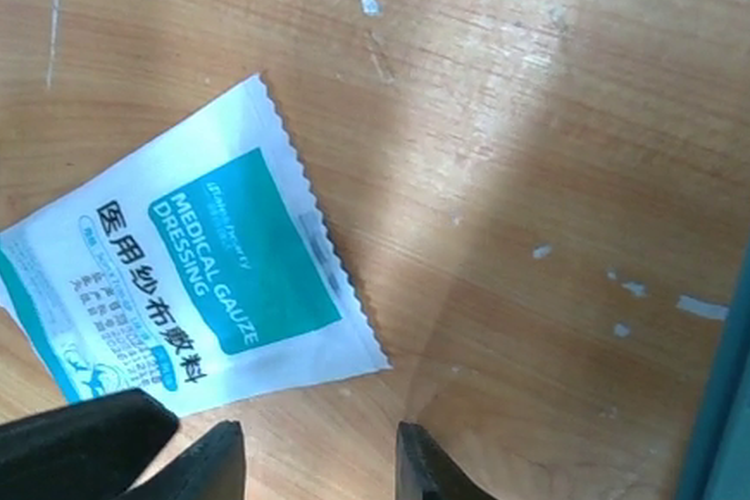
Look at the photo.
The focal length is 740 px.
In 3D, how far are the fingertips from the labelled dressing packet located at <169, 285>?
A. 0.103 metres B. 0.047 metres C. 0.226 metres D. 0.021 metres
B. 0.047 metres
